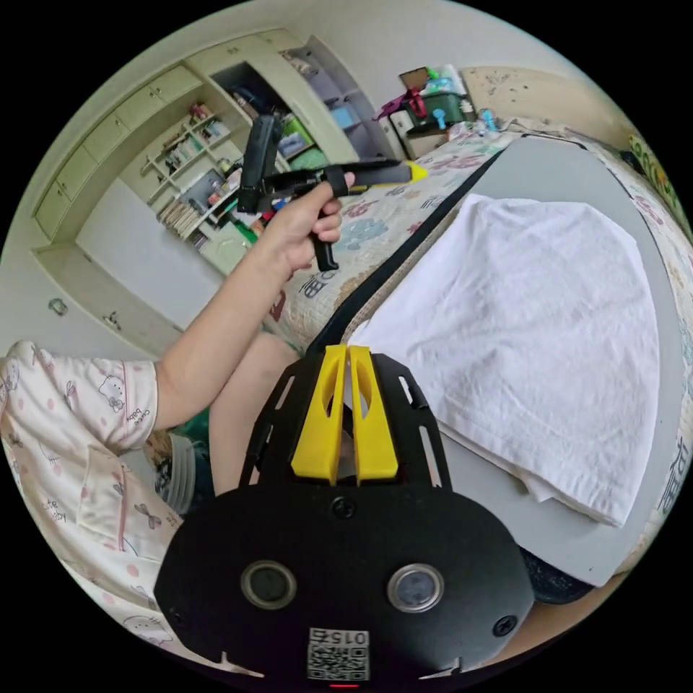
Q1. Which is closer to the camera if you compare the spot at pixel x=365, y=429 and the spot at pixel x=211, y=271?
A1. The spot at pixel x=365, y=429.

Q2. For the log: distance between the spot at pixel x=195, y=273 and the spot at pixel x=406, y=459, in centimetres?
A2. 313.3cm.

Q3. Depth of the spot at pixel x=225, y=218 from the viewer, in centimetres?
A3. 191.7cm.

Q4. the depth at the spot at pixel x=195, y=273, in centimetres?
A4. 219.8cm.

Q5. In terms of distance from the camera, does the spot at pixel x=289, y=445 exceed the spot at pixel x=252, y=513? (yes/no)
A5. Yes.

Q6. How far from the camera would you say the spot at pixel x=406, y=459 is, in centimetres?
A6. 6.1cm.

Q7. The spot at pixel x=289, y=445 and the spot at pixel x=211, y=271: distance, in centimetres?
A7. 312.0cm.

